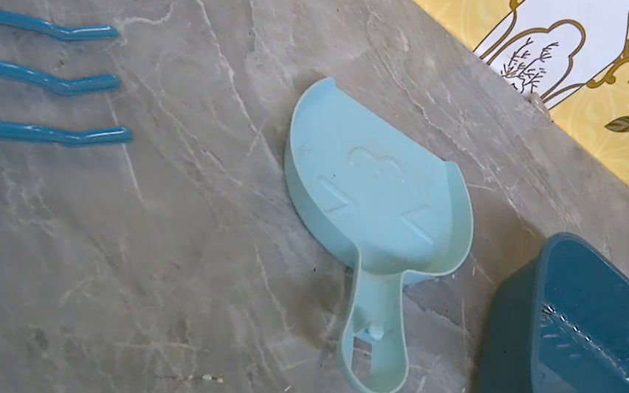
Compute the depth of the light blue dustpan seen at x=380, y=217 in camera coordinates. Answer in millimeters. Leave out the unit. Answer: 338
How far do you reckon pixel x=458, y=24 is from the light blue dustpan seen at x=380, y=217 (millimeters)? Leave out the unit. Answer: 293
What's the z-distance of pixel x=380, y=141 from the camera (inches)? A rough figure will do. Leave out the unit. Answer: 15
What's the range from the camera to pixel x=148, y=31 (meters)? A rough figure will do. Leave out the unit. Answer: 0.32
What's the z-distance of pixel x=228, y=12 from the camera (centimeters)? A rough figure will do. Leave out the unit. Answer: 36
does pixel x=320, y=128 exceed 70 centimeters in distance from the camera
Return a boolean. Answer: false
